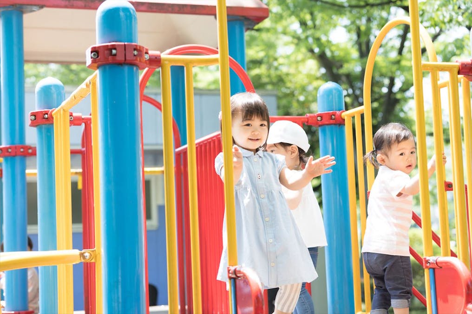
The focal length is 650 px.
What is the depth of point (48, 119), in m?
4.223
